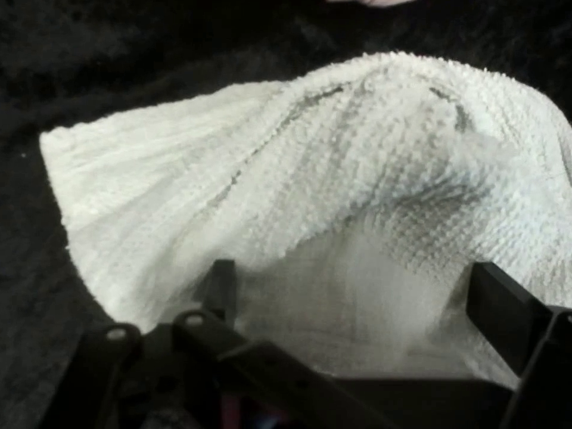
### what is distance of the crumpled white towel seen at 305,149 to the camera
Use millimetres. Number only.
148

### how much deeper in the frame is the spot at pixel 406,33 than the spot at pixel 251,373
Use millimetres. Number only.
88

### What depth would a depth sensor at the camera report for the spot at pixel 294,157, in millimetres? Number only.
149

